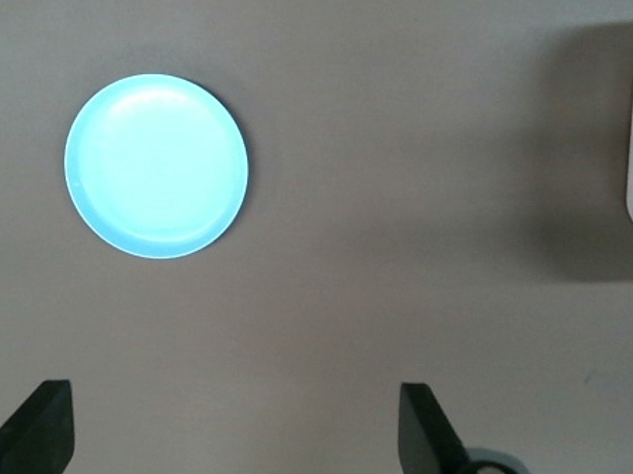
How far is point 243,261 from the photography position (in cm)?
58.0

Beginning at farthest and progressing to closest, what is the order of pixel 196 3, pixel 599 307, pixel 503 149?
pixel 599 307 → pixel 503 149 → pixel 196 3

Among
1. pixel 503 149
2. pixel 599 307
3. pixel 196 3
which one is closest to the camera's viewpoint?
pixel 196 3

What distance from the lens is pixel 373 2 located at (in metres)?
0.515

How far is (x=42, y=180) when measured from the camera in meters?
0.552

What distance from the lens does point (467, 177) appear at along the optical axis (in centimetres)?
56.3

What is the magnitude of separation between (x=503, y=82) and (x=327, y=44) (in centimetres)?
17.3

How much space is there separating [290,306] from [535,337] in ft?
0.853

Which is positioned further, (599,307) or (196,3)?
(599,307)

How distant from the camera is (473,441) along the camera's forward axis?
0.642m

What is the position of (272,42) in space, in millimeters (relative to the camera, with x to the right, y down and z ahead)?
(-43, -189, 523)

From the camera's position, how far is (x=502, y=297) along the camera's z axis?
59.7 centimetres

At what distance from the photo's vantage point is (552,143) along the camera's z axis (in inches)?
21.87

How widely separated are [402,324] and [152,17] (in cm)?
40.4

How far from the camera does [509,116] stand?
548 millimetres

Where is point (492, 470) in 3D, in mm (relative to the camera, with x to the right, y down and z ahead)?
(33, 45, 111)

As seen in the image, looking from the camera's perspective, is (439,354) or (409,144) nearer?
(409,144)

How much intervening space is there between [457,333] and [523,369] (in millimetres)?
83

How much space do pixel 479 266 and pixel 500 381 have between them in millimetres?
135

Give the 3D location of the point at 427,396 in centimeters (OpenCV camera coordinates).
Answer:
(2.8, 4.0, 14.5)

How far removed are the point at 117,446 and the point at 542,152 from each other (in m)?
0.562

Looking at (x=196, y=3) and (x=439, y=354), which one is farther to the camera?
(x=439, y=354)

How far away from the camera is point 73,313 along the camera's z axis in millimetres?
591
